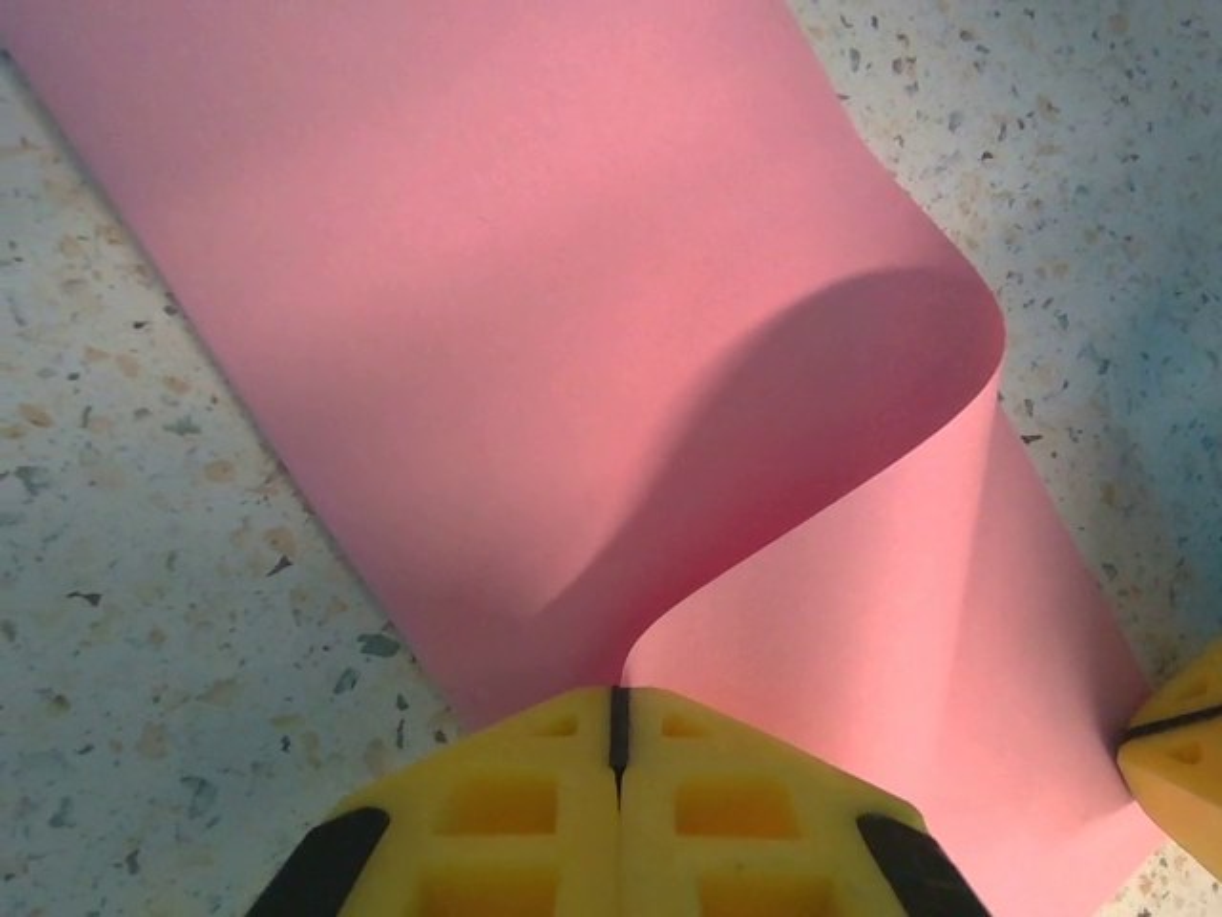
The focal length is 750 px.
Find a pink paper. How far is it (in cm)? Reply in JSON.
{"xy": [562, 285], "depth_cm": 10.1}
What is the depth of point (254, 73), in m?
0.089
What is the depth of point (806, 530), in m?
0.105
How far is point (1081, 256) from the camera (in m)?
0.130
